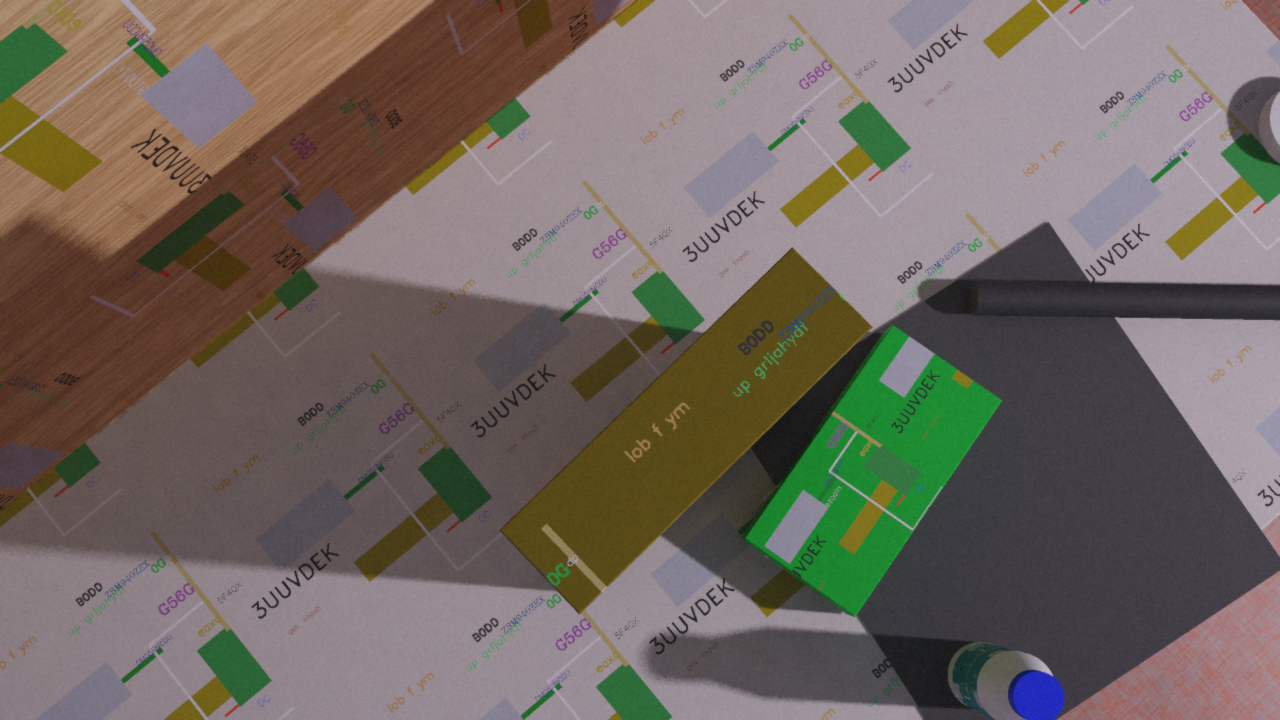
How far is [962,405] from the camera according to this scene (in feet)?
3.143

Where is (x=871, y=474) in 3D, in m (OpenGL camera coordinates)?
(0.157, -0.078, -0.952)

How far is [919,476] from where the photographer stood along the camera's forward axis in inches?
37.46

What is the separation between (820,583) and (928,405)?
0.142 meters

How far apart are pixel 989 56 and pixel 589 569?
0.559m

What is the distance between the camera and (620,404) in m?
1.001

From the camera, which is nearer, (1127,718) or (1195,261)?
(1195,261)

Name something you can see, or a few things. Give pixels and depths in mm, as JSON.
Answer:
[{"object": "bottle", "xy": [1004, 683], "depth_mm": 853}]

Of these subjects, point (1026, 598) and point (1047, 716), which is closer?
point (1047, 716)

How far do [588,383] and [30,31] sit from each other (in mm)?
423

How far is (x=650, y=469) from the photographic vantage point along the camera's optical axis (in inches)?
26.94

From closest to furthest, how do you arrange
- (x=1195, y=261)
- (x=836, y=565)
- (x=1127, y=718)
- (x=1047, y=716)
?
(x=1047, y=716) < (x=836, y=565) < (x=1195, y=261) < (x=1127, y=718)

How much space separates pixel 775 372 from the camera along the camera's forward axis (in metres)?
0.690

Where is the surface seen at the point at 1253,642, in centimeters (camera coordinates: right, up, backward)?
(72.4, -33.3, -165.7)

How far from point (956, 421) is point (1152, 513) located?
16.2cm

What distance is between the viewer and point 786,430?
3.268 feet

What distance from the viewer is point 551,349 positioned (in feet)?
3.301

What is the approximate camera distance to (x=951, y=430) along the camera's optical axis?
95.6cm
